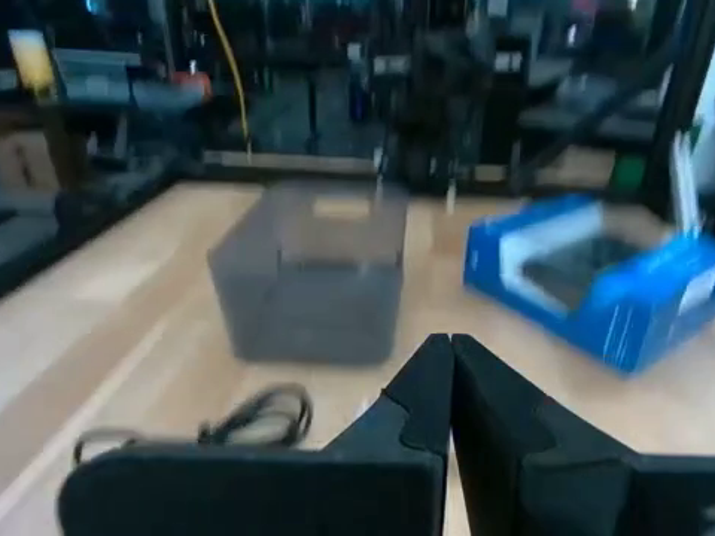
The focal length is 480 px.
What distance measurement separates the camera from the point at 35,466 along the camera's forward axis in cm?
28.9

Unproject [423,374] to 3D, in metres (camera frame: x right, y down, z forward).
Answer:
(0.011, 0.018, 0.080)

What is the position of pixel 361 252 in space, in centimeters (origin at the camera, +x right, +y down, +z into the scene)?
(0.5, -1.6, 50.7)

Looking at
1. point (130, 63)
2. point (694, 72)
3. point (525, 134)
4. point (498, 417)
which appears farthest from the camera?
point (130, 63)

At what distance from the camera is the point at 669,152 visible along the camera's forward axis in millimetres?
664

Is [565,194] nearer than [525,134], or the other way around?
[565,194]

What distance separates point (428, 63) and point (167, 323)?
14.42 inches

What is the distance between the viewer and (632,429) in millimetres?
307

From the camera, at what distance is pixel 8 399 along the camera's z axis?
33.9cm

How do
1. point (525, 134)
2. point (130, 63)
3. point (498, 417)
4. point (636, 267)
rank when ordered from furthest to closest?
point (130, 63) > point (525, 134) > point (636, 267) > point (498, 417)

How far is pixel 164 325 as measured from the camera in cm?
42.0

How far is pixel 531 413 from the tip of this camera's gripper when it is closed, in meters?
0.04

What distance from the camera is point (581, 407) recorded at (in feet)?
1.07

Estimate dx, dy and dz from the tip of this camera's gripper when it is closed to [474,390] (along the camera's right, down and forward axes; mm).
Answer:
(-2, 0, -31)

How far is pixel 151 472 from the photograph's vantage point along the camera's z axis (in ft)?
0.12

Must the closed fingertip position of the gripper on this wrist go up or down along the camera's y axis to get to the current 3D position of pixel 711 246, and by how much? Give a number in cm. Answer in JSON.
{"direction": "up", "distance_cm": 4.0}

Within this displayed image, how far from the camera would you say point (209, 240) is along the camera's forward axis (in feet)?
1.90

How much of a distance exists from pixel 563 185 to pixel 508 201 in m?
0.11

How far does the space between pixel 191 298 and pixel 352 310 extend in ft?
0.62

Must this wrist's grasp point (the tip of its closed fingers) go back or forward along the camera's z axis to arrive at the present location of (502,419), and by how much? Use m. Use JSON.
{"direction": "back", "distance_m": 0.044}

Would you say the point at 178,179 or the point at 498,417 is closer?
the point at 498,417

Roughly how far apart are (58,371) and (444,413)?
0.38 metres

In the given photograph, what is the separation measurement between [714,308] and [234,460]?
0.52m

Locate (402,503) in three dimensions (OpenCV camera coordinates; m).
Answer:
(0.003, 0.018, 0.035)

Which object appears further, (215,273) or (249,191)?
(249,191)

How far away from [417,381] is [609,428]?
29.7cm

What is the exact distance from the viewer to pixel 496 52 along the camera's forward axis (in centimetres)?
53.7
